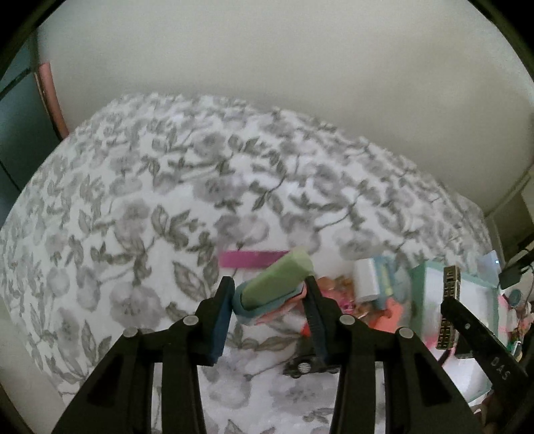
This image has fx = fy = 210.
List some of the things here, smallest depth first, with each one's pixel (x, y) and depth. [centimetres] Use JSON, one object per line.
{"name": "orange toy piece", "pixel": [388, 321], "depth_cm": 18.8}
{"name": "pink rectangular block", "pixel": [233, 259], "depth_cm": 22.4}

